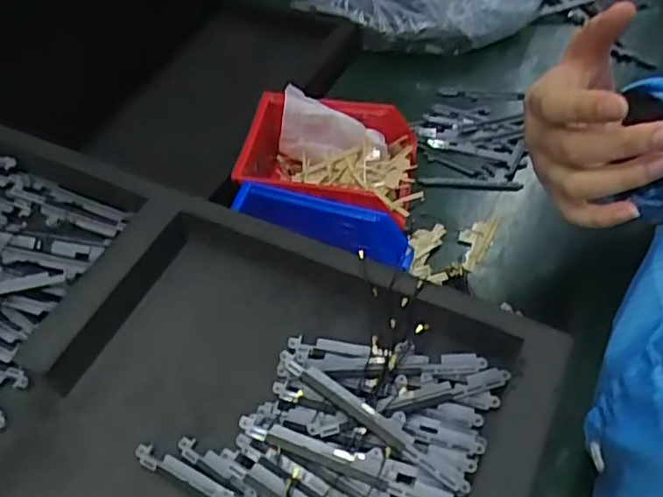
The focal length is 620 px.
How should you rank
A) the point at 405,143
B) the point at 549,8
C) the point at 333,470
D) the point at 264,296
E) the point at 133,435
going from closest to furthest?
the point at 333,470 → the point at 133,435 → the point at 264,296 → the point at 405,143 → the point at 549,8

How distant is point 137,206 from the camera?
0.35 m

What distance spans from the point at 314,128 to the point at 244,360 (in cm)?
28.3

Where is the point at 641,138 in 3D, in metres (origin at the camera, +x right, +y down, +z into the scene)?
(0.159, -0.056, 0.316)

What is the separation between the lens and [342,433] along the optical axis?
263 mm

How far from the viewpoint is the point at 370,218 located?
469mm

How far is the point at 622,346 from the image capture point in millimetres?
335

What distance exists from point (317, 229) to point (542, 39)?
412 millimetres

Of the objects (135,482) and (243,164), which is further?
(243,164)

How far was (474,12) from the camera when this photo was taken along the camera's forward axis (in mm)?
679

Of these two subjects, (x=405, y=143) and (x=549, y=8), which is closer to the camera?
(x=405, y=143)

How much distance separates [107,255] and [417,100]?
19.11 inches

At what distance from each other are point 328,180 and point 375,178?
41 mm

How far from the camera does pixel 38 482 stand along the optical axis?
0.27 meters

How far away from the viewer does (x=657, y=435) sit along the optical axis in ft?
0.88

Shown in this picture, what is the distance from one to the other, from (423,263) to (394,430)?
0.27m

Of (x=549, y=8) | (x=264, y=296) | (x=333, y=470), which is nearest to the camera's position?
(x=333, y=470)

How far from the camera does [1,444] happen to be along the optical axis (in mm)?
283

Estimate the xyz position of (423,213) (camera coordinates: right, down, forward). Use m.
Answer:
(0.082, -0.032, 0.553)

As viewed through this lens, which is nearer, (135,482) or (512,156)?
(135,482)

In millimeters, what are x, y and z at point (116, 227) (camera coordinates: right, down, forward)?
(-119, -11, 344)

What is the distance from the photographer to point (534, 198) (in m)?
0.56

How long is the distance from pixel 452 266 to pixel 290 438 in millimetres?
291
